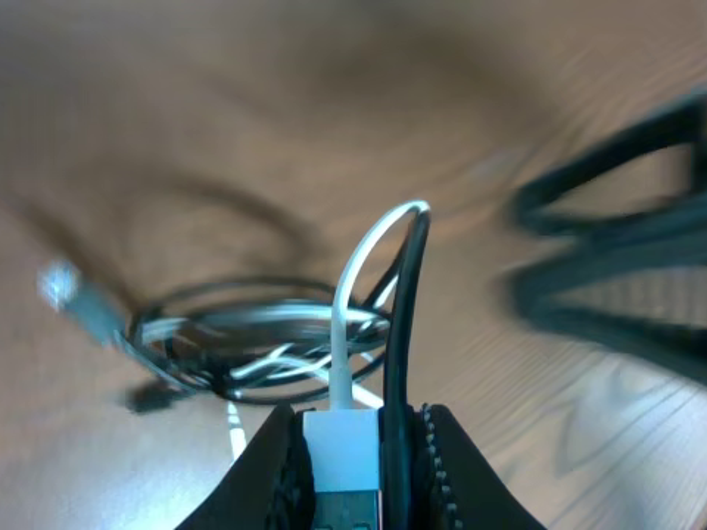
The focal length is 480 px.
Please determine how far apart the worktop near (111,118) and the tangled coil near (258,331) are. Answer in cm.
Around 15.4 cm.

Work out how far the worktop near (111,118) is from the camera's viewpoint. Answer in cm.
It's roughly 28.3 cm from the lens.

Is the separation between the tangled coil near (258,331) and the camera under 19 cm?
No.

Given pixel (606,249) and pixel (168,386), return the one closer to the camera.
The nearer one is pixel (606,249).

